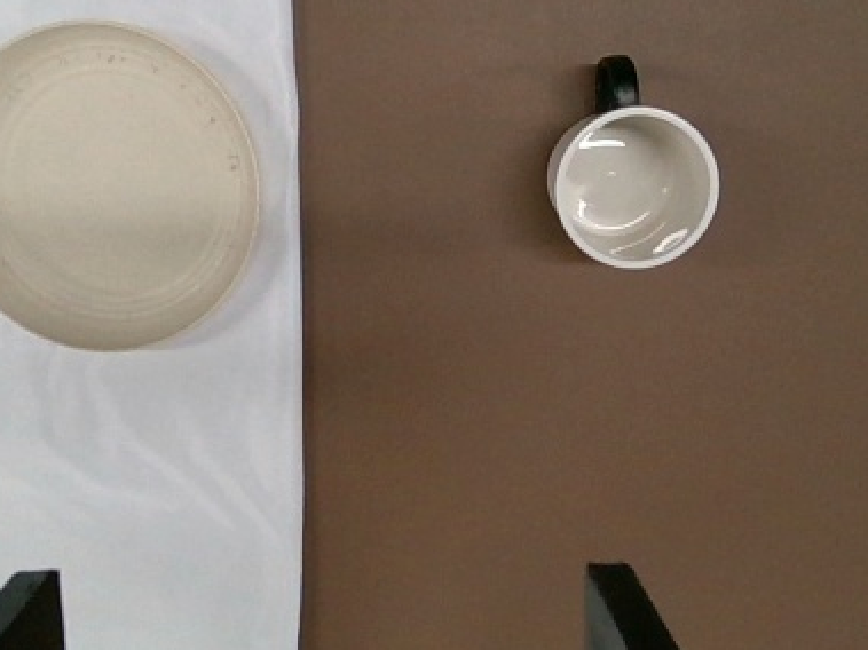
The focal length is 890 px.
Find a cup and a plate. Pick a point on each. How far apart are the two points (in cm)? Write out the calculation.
Cup: pixel (635, 170), depth ~ 59.5 cm
Plate: pixel (99, 193), depth ~ 62.4 cm
Gap in the image plane ~ 36.9 cm
Depth gap = 62.4 - 59.5 = 2.9 cm
Distance = sqrt(gap in the image plane**2 + depth gap**2) = sqrt(36.9**2 + 2.9**2) = 37.0 cm
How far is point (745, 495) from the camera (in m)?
0.637
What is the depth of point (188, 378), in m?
0.648
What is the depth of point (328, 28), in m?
0.601
